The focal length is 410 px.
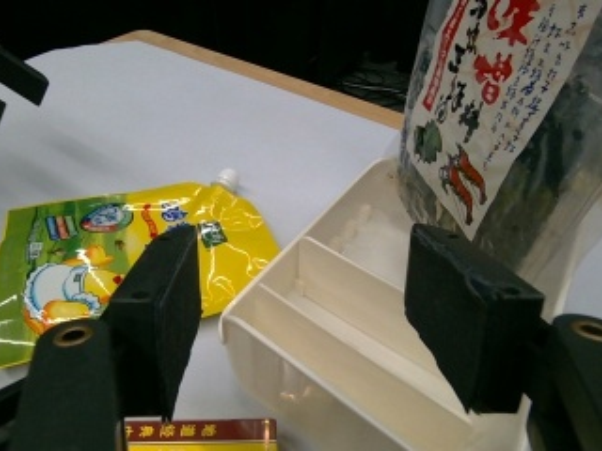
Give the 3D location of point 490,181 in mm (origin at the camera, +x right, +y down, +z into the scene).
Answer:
(94, -22, 213)

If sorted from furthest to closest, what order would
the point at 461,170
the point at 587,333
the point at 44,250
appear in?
the point at 44,250 → the point at 461,170 → the point at 587,333

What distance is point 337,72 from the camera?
199.5cm

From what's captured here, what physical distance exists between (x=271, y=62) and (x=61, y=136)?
1437mm

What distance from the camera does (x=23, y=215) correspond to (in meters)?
0.318

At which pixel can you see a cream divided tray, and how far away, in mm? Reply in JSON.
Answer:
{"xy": [341, 376], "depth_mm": 224}

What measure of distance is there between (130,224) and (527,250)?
27.2cm

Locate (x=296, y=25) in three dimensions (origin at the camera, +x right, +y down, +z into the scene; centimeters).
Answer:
(-2.0, -79.0, 160.9)

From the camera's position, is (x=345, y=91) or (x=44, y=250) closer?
(x=44, y=250)

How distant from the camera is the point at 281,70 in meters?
1.753

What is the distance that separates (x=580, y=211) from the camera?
0.557 feet

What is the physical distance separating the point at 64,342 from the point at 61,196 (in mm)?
357

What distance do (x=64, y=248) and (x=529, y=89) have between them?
0.302m

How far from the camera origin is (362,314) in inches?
10.60

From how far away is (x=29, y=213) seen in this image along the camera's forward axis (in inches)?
12.59

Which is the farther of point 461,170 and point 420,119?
point 420,119

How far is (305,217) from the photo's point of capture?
0.367 meters

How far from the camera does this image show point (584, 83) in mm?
161
